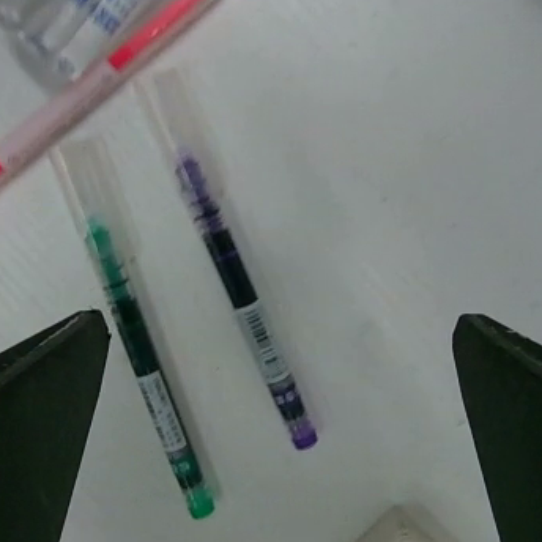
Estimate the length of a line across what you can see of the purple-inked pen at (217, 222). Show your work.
Real size ≈ 14.1 cm
Edge pixels: (156, 75), (310, 446)
Size in pixels = √((310 - 156)² + (446 - 75)²) = 402 px
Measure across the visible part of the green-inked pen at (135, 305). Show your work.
Real size ≈ 14.2 cm
Edge pixels: (75, 142), (211, 512)
Size in pixels = √((211 - 75)² + (512 - 142)²) = 394 px
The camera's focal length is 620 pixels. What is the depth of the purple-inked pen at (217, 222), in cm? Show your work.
Distance = focal length · real size / size in pixels = 620 · 14.1 / 402 = 21.7 cm
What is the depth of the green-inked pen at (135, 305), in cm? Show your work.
Distance = focal length · real size / size in pixels = 620 · 14.2 / 394 = 22.3 cm
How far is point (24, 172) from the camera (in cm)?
20.8
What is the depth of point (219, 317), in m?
0.22
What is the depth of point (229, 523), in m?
0.23
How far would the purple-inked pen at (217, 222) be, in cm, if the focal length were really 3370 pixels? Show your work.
Distance = focal length · real size / size in pixels = 3370 · 14.1 / 402 = 118.2 cm
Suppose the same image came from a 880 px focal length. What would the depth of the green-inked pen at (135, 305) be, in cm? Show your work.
Distance = focal length · real size / size in pixels = 880 · 14.2 / 394 = 31.7 cm
